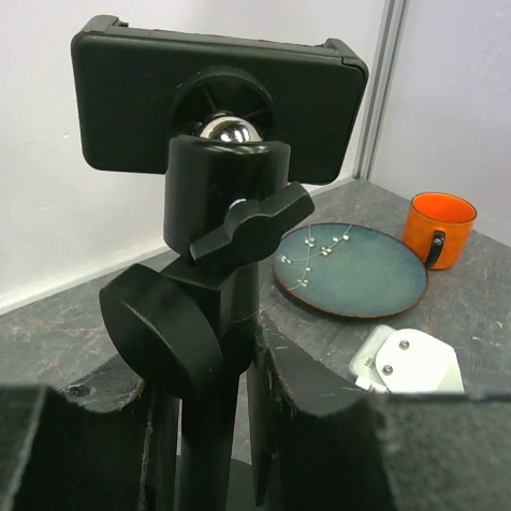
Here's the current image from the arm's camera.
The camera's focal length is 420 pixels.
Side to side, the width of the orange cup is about 8.3 centimeters.
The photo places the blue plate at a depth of 60.4 centimeters.
